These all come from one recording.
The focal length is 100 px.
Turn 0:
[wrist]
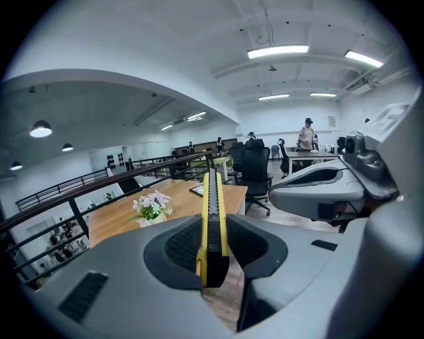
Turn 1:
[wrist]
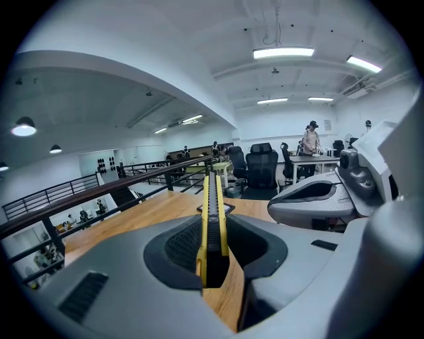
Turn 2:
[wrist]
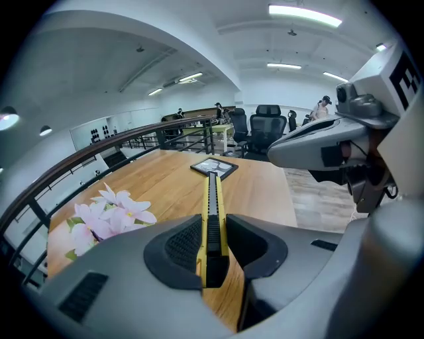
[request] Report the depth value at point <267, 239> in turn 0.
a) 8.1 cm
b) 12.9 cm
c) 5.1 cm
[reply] c)
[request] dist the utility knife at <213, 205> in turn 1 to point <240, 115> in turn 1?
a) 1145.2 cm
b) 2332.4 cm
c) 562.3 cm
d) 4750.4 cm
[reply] c)
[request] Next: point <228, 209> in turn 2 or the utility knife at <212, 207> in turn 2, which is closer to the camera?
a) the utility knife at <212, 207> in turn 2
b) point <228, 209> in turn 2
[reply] a)
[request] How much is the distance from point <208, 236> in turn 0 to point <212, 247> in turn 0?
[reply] 1.2 cm
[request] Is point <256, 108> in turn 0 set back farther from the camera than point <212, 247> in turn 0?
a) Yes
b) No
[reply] a)
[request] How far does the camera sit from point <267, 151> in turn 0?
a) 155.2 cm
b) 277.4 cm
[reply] a)
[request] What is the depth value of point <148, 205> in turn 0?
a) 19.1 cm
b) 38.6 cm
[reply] b)
